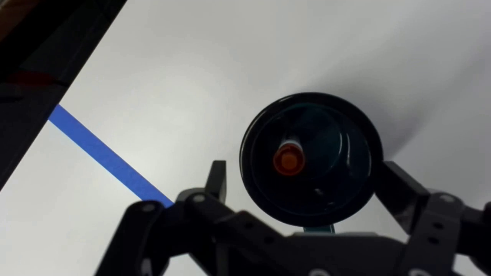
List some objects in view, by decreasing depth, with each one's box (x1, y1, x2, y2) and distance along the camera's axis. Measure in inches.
1. blue tape strip: [49, 105, 173, 207]; 12.8 in
2. orange marker: [273, 139, 305, 176]; 6.7 in

